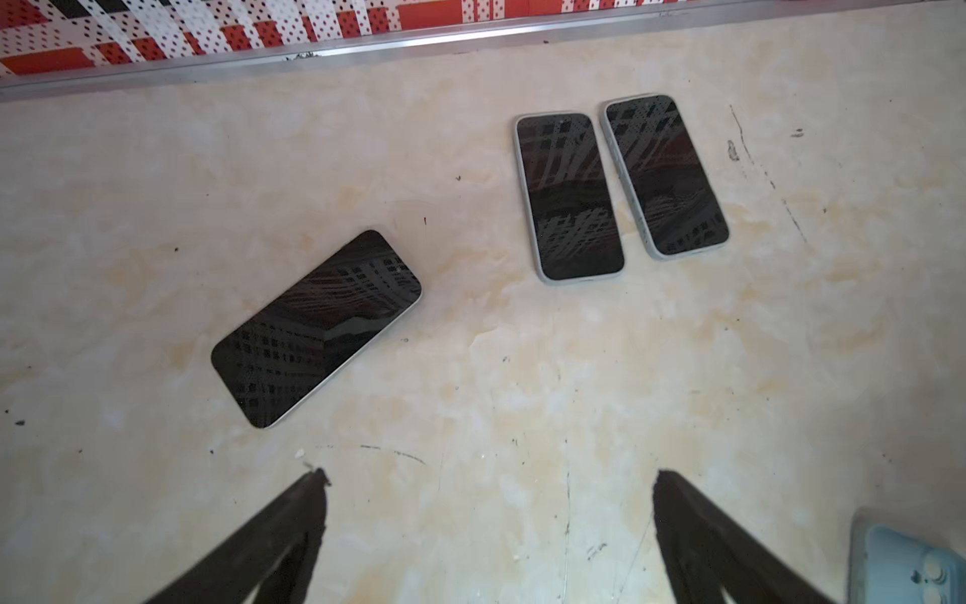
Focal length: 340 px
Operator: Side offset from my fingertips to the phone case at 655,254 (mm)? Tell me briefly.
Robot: It comes to 141mm to the right.
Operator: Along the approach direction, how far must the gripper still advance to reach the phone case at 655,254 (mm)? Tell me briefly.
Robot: 206mm forward.
